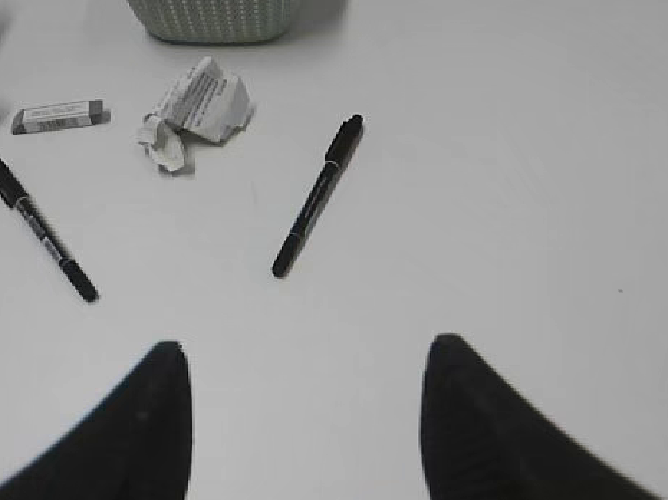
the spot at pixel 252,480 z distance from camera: 13.2 inches
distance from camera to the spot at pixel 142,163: 18.3 inches
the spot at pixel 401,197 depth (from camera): 17.5 inches
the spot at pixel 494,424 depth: 3.5 inches
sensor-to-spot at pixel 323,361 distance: 14.7 inches
